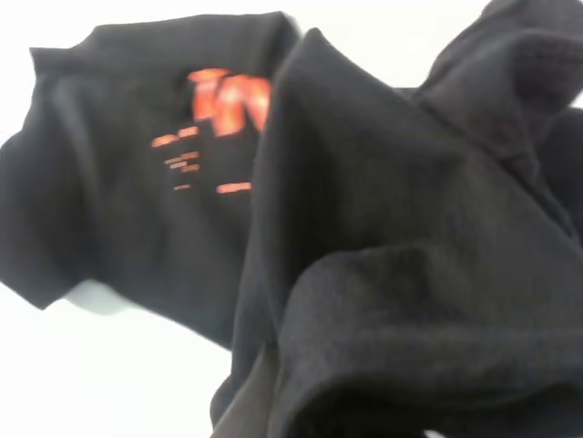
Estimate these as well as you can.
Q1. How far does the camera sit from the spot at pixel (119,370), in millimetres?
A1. ~327 mm.

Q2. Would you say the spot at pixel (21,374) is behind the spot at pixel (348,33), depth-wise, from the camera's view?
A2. Yep.

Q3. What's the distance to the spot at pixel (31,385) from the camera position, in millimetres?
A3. ~364 mm.

